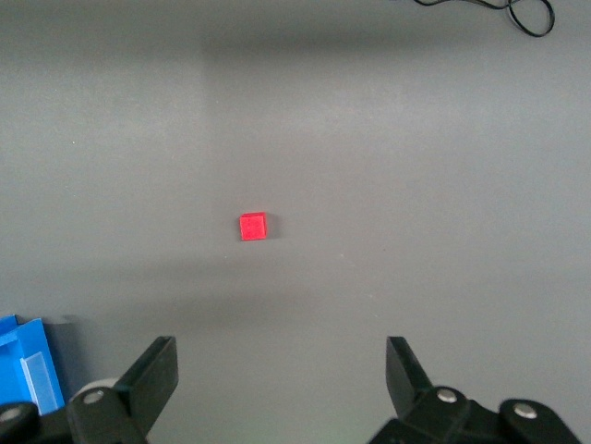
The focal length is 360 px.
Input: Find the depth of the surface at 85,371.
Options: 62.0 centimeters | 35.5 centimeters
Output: 62.0 centimeters
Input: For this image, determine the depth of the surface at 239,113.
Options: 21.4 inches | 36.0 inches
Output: 21.4 inches
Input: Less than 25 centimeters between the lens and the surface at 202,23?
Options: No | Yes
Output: No
